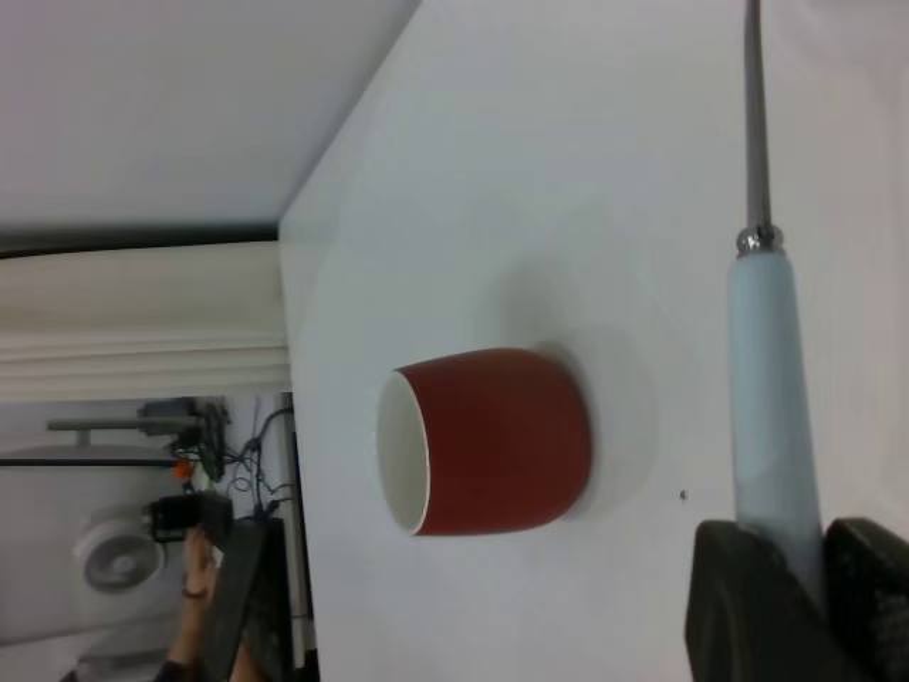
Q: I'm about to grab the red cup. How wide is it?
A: About 106mm across.
